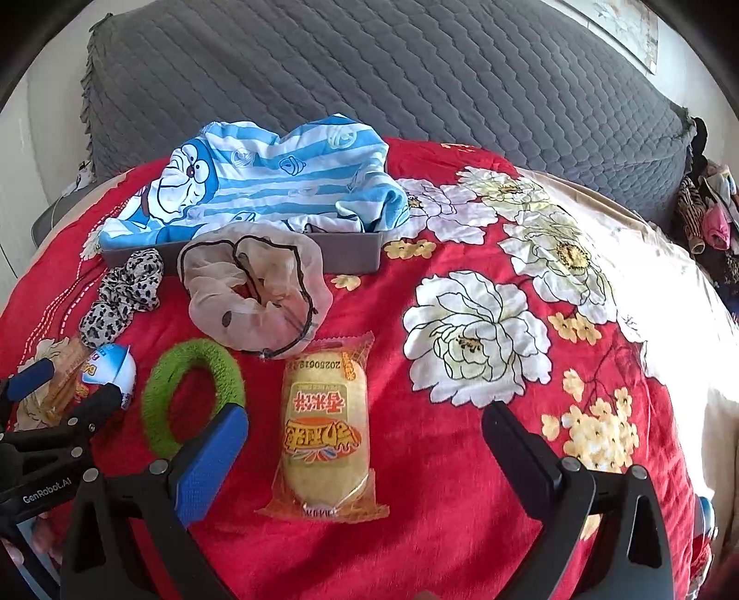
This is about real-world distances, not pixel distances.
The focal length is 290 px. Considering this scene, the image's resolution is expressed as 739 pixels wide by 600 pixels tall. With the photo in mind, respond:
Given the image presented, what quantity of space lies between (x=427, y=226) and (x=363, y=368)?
172mm

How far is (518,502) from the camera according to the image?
4.22 inches

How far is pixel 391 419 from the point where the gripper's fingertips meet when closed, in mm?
25

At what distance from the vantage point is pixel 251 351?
0.492 feet

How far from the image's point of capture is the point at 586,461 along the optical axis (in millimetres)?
113

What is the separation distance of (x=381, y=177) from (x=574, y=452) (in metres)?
0.227

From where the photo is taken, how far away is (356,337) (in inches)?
6.67

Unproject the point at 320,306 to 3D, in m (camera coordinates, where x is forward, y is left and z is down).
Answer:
(0.154, 0.025, -0.009)

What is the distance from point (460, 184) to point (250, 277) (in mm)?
294

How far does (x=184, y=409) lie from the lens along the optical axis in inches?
5.48

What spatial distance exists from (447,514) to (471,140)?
0.696 metres

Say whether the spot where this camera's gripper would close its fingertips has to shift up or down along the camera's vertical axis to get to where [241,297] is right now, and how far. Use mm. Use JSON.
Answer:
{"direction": "up", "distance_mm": 51}

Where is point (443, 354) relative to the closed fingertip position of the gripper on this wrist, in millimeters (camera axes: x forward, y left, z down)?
(38, -45, -17)

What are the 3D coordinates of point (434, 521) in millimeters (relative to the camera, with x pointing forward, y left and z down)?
(105, -31, 92)

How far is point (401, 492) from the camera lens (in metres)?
0.117

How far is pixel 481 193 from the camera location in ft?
1.017

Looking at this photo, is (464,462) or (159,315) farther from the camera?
(159,315)

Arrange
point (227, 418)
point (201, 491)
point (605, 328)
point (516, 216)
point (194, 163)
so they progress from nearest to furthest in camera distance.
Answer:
1. point (201, 491)
2. point (227, 418)
3. point (605, 328)
4. point (516, 216)
5. point (194, 163)

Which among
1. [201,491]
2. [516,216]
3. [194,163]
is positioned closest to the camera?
[201,491]

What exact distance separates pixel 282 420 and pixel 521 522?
13.0 centimetres

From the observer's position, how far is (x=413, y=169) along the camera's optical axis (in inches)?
14.08

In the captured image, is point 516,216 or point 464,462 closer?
point 464,462

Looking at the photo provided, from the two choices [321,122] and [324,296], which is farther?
[321,122]

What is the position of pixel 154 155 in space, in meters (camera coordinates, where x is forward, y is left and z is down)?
(0.474, 0.546, -0.428)

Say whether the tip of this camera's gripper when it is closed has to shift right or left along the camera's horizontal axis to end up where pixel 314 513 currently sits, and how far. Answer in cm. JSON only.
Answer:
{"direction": "left", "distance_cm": 2.2}

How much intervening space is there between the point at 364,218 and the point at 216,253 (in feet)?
0.336

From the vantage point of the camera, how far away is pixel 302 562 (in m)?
0.095
